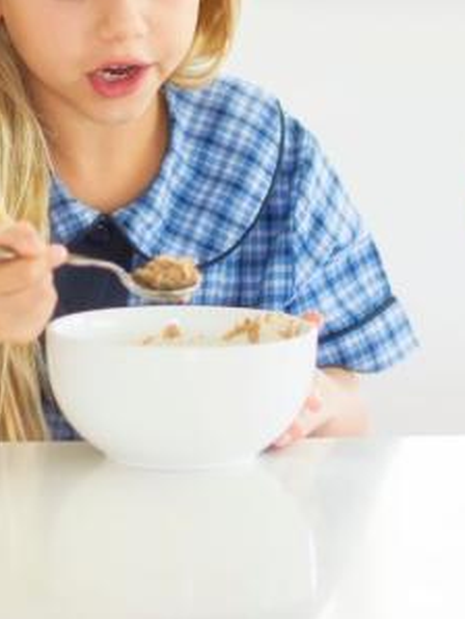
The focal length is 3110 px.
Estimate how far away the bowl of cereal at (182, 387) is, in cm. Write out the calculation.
Opposite edges: (48, 380), (313, 380)
Real size ~ 14.3 cm
Size in pixels = 313 - 48 = 265 px
Depth = focal length * real size / size in pixels = 3110 * 14.3 / 265 = 167.8 cm
